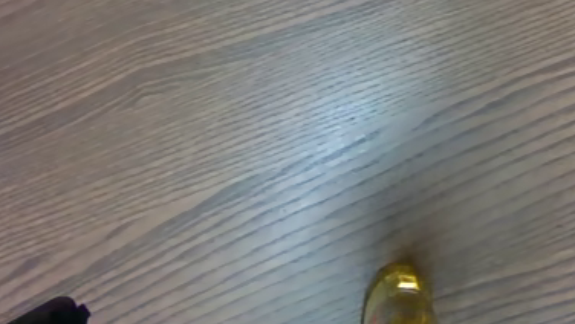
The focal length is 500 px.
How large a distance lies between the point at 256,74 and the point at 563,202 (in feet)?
0.756

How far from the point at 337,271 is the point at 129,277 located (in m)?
0.150

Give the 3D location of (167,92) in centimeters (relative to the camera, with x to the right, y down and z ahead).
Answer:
(-8.5, -5.1, 36.9)

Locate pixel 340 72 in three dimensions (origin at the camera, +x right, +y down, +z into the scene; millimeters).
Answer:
(38, -63, 345)

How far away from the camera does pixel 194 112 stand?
36.5 cm

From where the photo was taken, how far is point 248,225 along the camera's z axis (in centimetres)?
35.7

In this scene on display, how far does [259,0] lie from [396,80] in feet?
0.374

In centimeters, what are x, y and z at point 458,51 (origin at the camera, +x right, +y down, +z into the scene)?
(11.8, -7.7, 33.0)

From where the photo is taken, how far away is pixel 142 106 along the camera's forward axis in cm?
37.3

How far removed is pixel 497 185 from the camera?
0.324m

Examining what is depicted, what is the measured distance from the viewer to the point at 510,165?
323 mm

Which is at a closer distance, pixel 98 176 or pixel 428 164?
pixel 428 164

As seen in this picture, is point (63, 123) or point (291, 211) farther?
point (63, 123)

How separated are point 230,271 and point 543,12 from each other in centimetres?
28.3

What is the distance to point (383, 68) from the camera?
0.340 m

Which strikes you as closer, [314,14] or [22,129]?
[314,14]

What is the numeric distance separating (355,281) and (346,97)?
12.9 cm

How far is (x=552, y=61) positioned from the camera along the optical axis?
31.8cm

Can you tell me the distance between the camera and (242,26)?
0.359 metres

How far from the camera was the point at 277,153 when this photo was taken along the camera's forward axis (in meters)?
0.354

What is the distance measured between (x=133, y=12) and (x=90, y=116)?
0.082 metres
